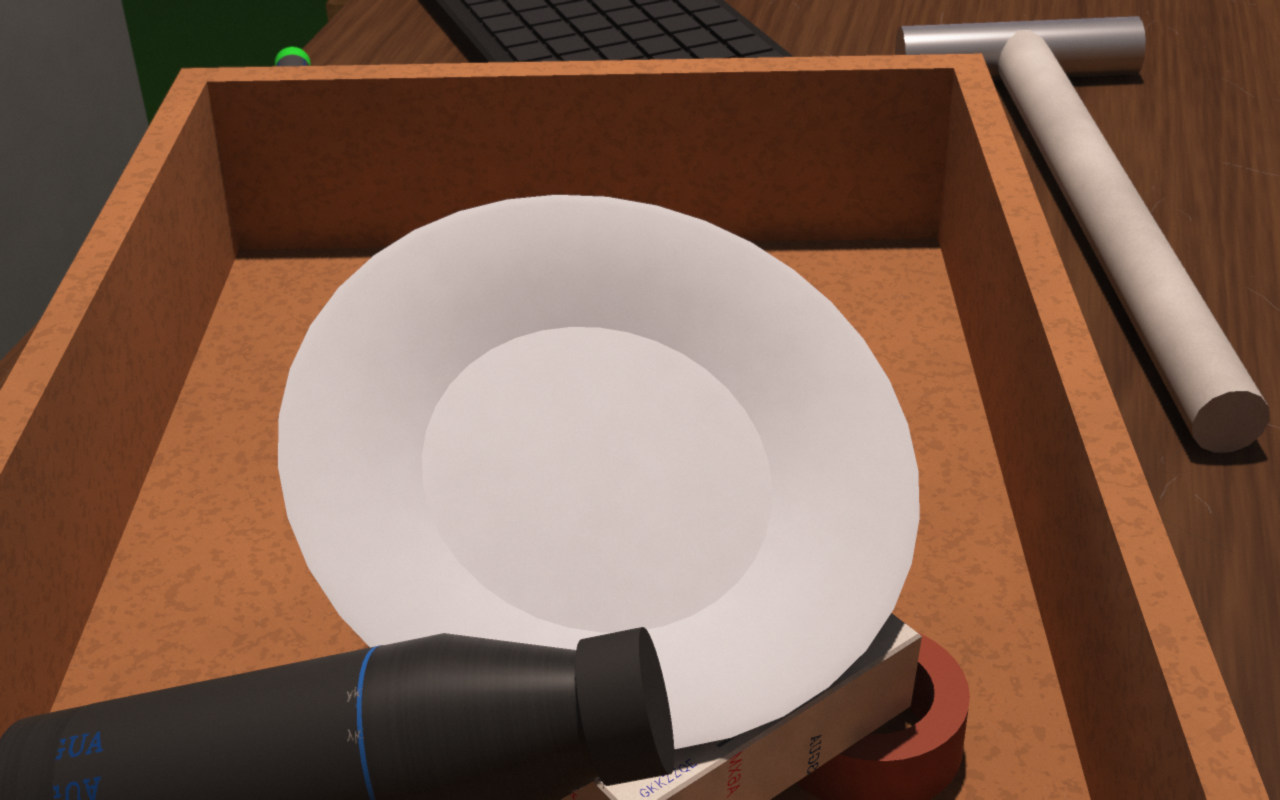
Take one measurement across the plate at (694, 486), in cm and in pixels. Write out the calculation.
Actual size ~ 15.9 cm
Endpoints: (297, 353), (911, 559)
Apparent size = sqrt((911 - 297)**2 + (559 - 353)**2) = 648 px
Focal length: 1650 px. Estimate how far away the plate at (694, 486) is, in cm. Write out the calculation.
Distance from the camera = focal length * actual size / apparent size = 1650 * 15.9 / 648 = 40.5 cm
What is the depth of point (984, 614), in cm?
47.2
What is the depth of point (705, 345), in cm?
44.2
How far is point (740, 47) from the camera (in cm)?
76.4
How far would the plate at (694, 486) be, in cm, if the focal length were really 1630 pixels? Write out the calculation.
Distance from the camera = focal length * actual size / apparent size = 1630 * 15.9 / 648 = 40.0 cm
